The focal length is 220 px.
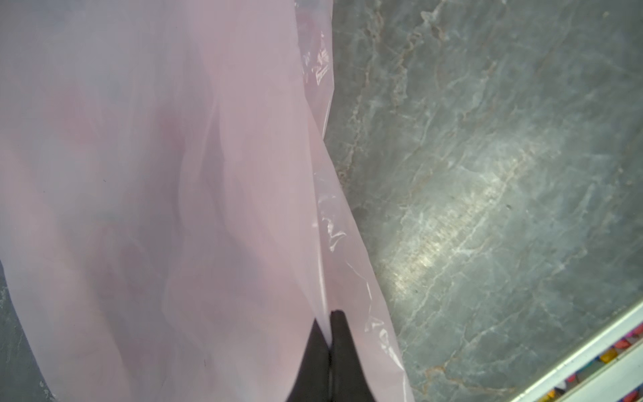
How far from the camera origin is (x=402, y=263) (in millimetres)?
158

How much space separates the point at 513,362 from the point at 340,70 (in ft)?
0.709

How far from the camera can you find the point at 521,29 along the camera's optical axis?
0.128 m

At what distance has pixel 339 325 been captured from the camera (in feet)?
0.249

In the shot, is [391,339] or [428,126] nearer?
[428,126]

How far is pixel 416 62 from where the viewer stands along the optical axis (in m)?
0.140

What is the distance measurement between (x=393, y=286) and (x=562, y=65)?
0.158 m

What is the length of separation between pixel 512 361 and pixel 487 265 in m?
0.065

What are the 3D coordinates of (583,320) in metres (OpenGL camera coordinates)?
(0.162, -0.072, -0.141)

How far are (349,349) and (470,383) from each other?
6.07 inches

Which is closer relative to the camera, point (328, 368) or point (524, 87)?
point (328, 368)

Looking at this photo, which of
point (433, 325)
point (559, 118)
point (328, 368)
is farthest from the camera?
point (433, 325)

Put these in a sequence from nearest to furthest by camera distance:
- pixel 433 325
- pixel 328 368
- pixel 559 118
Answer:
pixel 328 368 → pixel 559 118 → pixel 433 325

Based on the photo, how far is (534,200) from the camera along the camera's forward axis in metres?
0.137

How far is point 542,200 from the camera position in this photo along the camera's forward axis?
0.447 feet

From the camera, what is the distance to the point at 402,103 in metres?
0.144

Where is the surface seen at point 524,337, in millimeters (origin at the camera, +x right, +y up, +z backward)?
(131, -86, -149)

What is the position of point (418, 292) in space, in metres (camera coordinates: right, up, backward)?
(0.065, -0.062, -0.158)

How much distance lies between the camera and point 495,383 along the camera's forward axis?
15.6cm

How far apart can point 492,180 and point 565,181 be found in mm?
38

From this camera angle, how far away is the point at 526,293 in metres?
0.145

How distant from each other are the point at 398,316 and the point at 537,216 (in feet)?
0.349

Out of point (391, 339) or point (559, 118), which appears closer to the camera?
point (559, 118)
